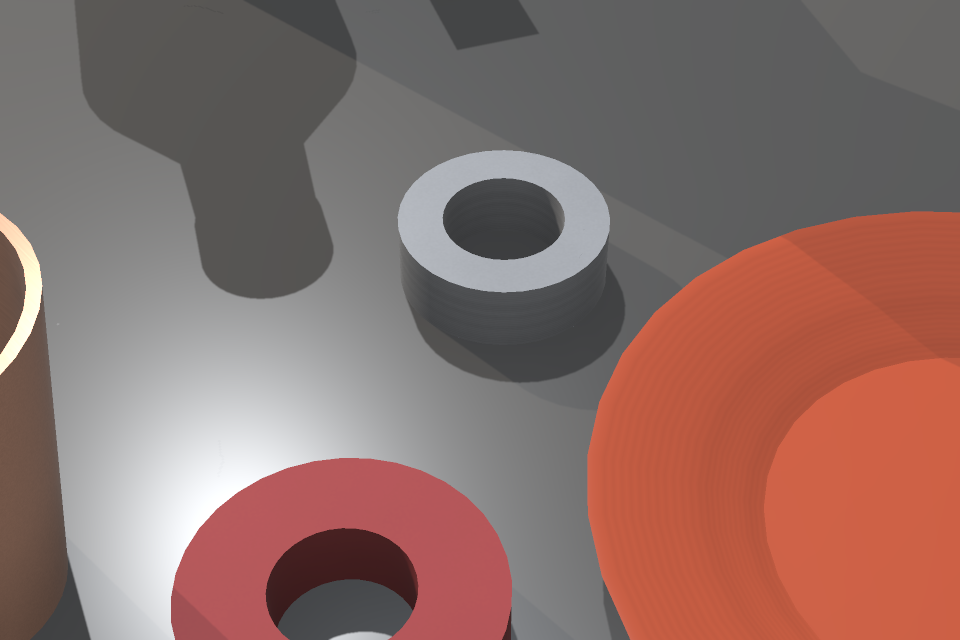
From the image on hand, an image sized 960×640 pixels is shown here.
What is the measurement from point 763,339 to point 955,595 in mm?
80

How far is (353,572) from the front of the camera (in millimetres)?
357

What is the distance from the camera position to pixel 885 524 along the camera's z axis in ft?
1.196

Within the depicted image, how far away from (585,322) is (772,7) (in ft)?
0.519

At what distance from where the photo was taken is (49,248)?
0.435m

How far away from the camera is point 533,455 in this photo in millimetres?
384

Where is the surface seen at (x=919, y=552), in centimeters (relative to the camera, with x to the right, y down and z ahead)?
(9.9, 5.2, 35.9)

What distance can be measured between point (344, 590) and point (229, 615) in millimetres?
35

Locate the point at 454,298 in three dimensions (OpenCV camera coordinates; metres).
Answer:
(-0.006, -0.005, 0.402)

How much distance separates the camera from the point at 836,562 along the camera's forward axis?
1.171 feet

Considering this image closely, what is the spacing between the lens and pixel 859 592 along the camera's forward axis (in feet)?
1.153

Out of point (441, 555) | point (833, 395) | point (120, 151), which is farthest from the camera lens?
point (120, 151)

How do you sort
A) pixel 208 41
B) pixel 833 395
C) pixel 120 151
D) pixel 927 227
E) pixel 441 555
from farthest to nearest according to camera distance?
pixel 208 41 → pixel 120 151 → pixel 927 227 → pixel 833 395 → pixel 441 555

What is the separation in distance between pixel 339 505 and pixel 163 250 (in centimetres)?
11.8

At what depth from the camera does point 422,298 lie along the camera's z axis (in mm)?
412

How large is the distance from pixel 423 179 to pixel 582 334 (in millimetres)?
60

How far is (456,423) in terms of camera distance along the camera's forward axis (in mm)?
391

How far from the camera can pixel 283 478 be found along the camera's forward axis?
355 millimetres

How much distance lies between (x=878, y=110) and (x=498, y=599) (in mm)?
222

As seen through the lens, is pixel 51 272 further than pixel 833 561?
Yes

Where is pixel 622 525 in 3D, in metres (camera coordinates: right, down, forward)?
(0.031, 0.045, 0.350)
